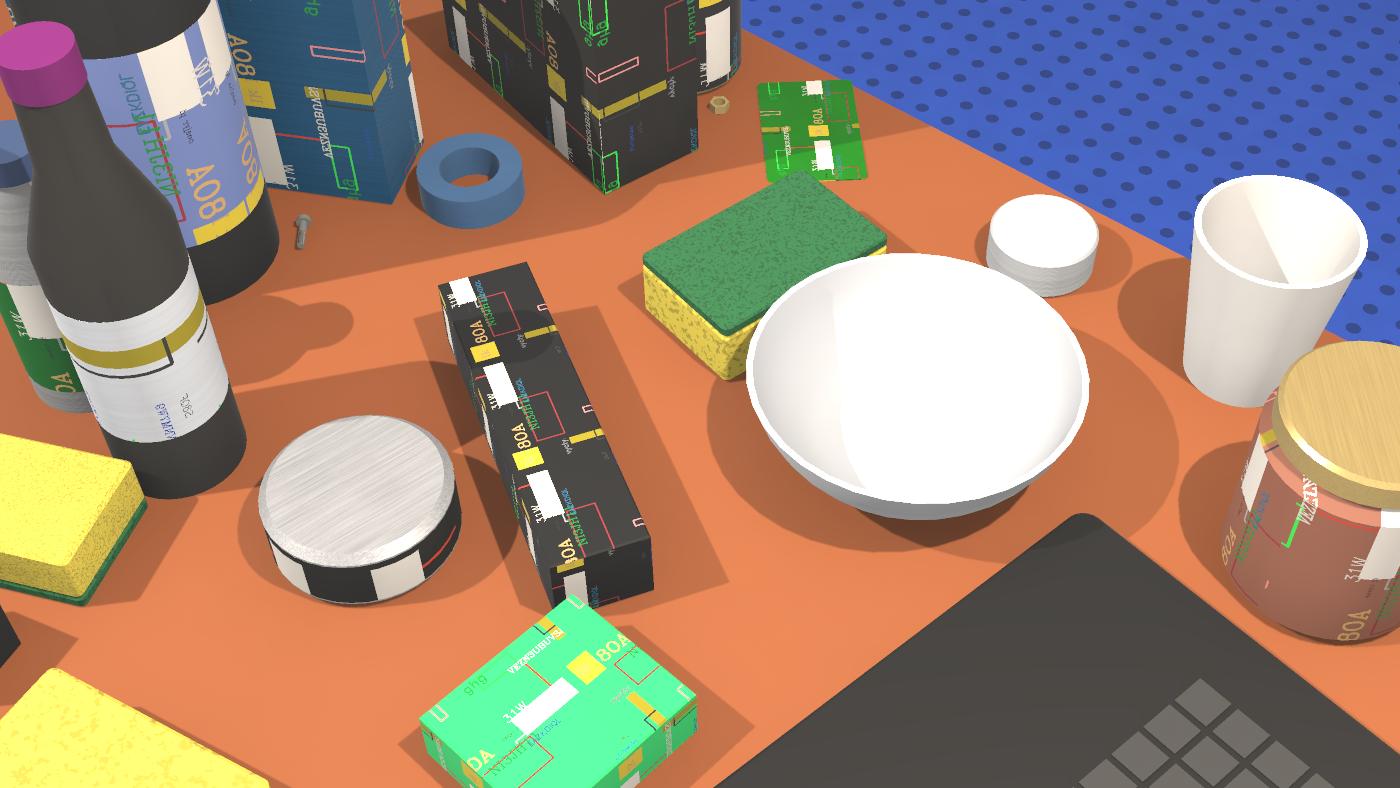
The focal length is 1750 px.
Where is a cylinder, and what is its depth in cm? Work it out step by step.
Position in the image: (1043, 244)
Opposite edges: (989, 234), (1095, 255)
Apparent size = √((1095 − 989)² + (255 − 234)²) = 108 px
True size ≈ 5.3 cm
Distance from the camera = focal length × true size / apparent size = 1750 × 5.3 / 108 = 85.9 cm
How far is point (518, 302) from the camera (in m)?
0.82
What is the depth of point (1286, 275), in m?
0.82
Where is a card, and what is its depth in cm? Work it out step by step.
Position in the image: (811, 130)
Opposite edges: (762, 134), (859, 128)
Apparent size = √((859 − 762)² + (134 − 128)²) = 97 px
True size ≈ 5.4 cm
Distance from the camera = focal length × true size / apparent size = 1750 × 5.4 / 97 = 97.4 cm
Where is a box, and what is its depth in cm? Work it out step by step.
Position in the image: (546, 440)
Opposite edges: (493, 457), (596, 418)
Apparent size = √((596 − 493)² + (457 − 418)²) = 110 px
True size ≈ 4.9 cm
Distance from the camera = focal length × true size / apparent size = 1750 × 4.9 / 110 = 78.0 cm
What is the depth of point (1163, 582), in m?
0.74
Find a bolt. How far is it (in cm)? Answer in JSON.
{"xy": [303, 226], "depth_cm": 91.2}
